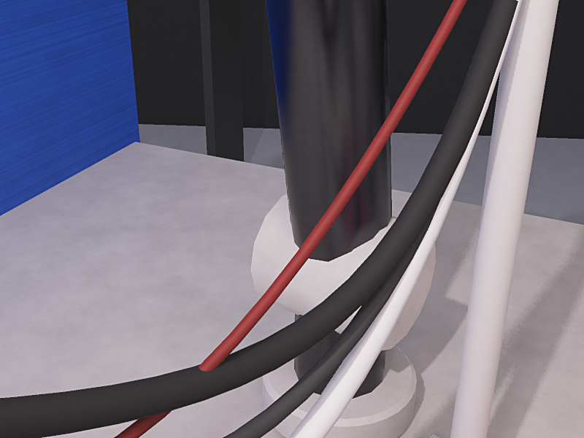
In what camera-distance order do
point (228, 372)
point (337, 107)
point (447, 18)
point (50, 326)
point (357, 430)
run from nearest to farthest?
point (228, 372) < point (447, 18) < point (337, 107) < point (357, 430) < point (50, 326)

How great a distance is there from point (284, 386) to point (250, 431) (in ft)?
0.956

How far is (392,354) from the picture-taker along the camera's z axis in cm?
61.1

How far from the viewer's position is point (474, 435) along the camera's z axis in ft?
1.443

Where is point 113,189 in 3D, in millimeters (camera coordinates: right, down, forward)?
(-239, -40, 985)

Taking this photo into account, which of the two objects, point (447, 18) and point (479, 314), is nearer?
point (447, 18)

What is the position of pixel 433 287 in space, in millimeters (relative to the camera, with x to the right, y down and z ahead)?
(149, 72, 769)

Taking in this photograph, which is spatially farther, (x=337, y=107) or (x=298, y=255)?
(x=337, y=107)

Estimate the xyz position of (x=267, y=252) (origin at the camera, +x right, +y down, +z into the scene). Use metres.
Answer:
(-0.018, 0.025, 0.533)

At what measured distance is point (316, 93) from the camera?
0.434 meters

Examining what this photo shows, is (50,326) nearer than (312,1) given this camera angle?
No

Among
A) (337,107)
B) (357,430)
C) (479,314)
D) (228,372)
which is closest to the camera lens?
(228,372)

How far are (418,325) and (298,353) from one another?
1.451 ft

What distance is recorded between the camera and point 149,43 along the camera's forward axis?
3.356 m

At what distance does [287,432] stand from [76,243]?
40.2cm

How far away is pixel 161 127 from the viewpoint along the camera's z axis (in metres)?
3.500

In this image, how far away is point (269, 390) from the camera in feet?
1.882

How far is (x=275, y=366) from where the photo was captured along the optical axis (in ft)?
0.913

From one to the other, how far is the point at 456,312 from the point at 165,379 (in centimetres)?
52.6

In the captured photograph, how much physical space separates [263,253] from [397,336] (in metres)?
0.116

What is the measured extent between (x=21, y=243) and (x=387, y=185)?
521 mm

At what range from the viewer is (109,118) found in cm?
107.5

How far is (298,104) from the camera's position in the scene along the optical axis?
0.445m
